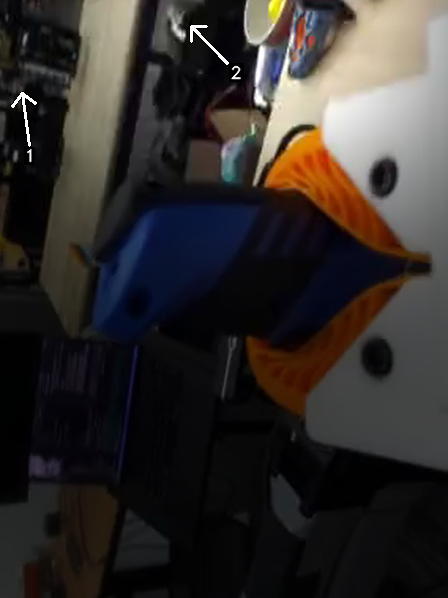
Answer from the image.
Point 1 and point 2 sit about 1.91 metres from each other.
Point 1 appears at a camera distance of 4.09 metres.
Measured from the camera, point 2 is 2.70 metres away.
